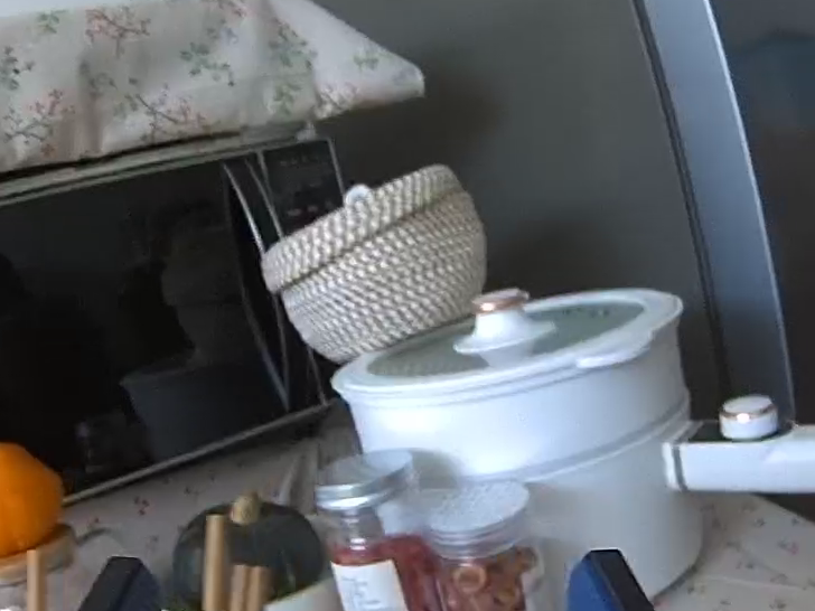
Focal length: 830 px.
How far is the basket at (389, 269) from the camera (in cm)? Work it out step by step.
Actual size ≈ 15.7 cm
Opposite edges: (283, 301), (480, 224)
Size in the image = √((480 − 283)² + (301 − 224)²) = 212 px
Depth = focal length × actual size ÷ size in the image = 830 × 15.7 ÷ 212 = 61.5 cm
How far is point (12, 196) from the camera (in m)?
0.591
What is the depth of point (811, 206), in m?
0.684
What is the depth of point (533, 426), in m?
0.439
